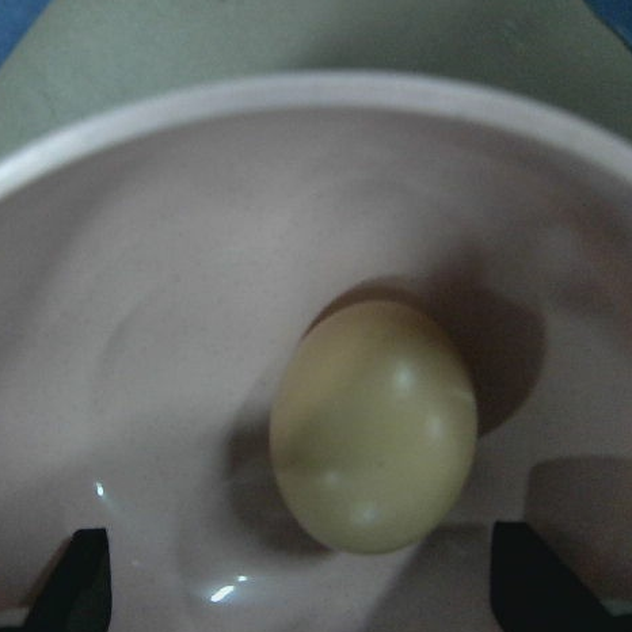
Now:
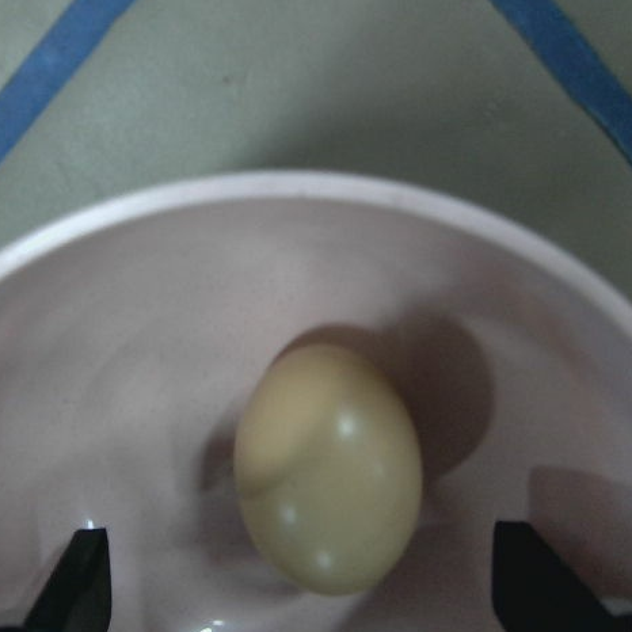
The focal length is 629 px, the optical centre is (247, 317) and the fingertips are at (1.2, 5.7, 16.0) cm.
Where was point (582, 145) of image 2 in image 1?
[607, 68]
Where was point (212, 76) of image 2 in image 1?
out of view
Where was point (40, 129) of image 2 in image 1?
[21, 56]
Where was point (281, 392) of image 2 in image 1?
[316, 358]
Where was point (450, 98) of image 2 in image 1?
[466, 13]
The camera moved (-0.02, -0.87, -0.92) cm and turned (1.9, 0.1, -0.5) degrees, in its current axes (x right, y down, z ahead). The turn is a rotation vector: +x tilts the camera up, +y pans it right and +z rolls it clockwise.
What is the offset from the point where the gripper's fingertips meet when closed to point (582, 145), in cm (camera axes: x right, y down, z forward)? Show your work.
Same point in image 1: (607, 68)
Lens distortion: small
Corrected for the turn = (607, 68) rotated by (-1.9, -0.1, 0.5) degrees = (603, 95)
Disparity in y = 95 - 145 = -50 px
Pixels from centre = 95 - 317 = -222 px
Depth = (focal length · move down - pixels from centre · move ahead) / disparity = (629 · (-0.87) - (-222) · (-0.92)) / (-50) = (-547.23 - 204.24) / (-50) = -751.47 / (-50) = 15.0 cm
Right of the camera = (x - centre x) · depth / focal length = (582 - 247) · 15.0 / 629 = 8.0 cm
Down from the camera = (y - centre y) · depth / focal length = (145 - 317) · 15.0 / 629 = -4.1 cm
Offset = (right, down, depth) - fingertips = (8.0, -4.1, 15.0) - (1.2, 5.7, 16.0) = (6.8, -9.8, -1.0) cm
Between the fingers? no
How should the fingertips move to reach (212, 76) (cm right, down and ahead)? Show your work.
Same point in image 1: out of view, so can't triangulate
Depth by eye ≈ 14.4 cm
Right of the camera = (x - centre x) · depth / focal length = (212 - 247) · 14.4 / 629 = -0.8 cm
Down from the camera = (y - centre y) · depth / focal length = (76 - 317) · 14.4 / 629 = -5.5 cm
Offset = (right, down, depth) - fingertips = (-0.8, -5.5, 14.4) - (1.2, 5.7, 16.0) = (-2.0, -11.2, -1.6) cm
Between the fingers? no
